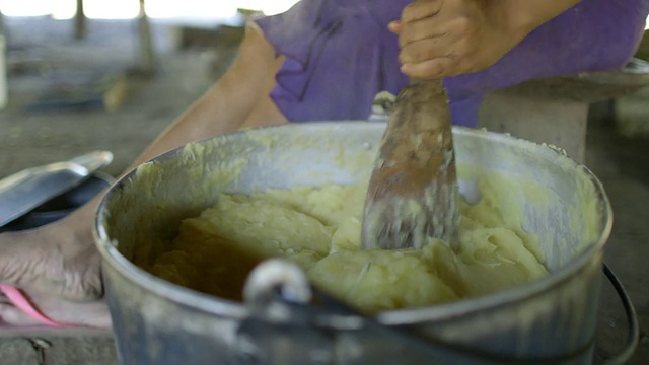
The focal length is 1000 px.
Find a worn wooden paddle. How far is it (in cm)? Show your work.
Position in the image: (413, 174)
Edges: (401, 247), (429, 81)
Span in pixels = √((429 − 401)² + (247 − 81)²) = 168 px
Real span ≈ 18.6 cm
Depth = focal length × real span / span in pixels = 1000 × 18.6 / 168 = 110.7 cm
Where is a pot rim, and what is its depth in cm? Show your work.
Position in the image: (385, 315)
Edges: (101, 254), (608, 234)
Span in pixels = √((608 − 101)² + (254 − 234)²) = 507 px
Real span ≈ 41.8 cm
Depth = focal length × real span / span in pixels = 1000 × 41.8 / 507 = 82.4 cm
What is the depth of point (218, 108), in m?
1.52
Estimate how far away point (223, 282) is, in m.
1.14
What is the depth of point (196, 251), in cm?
116.0
